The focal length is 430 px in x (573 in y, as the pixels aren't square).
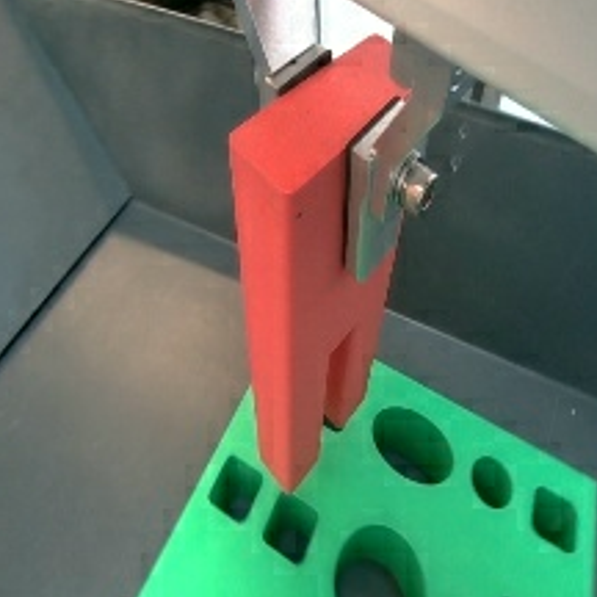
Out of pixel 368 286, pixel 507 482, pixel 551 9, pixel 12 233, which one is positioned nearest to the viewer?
pixel 551 9

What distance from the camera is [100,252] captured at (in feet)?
1.433

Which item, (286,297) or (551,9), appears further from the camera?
(286,297)

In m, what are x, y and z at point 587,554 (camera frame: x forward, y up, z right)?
(0.249, -0.115, 0.173)

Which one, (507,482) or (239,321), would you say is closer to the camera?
(507,482)

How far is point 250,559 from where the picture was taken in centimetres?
24.6

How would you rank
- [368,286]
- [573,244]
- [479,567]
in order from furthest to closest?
[573,244]
[479,567]
[368,286]

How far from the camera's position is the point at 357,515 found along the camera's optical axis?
260mm

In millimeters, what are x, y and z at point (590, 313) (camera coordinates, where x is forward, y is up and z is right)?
(335, -9, 233)

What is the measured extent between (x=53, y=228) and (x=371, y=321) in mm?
358

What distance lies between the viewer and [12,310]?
1.251ft

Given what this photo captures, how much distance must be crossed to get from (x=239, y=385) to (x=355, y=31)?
28.8 centimetres

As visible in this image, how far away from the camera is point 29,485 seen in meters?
0.317

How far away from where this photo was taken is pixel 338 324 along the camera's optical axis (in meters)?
0.161

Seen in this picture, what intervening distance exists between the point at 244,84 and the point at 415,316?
8.59 inches

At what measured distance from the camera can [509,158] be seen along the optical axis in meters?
0.318

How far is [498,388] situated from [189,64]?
344 mm

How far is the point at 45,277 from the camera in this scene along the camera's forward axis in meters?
0.404

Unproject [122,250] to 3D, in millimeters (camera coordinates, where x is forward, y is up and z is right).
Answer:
(440, 37, -177)

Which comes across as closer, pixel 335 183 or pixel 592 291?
pixel 335 183

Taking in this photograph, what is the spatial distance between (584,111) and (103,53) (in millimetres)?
451

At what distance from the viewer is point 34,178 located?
1.365ft

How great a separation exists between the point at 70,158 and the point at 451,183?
370 millimetres
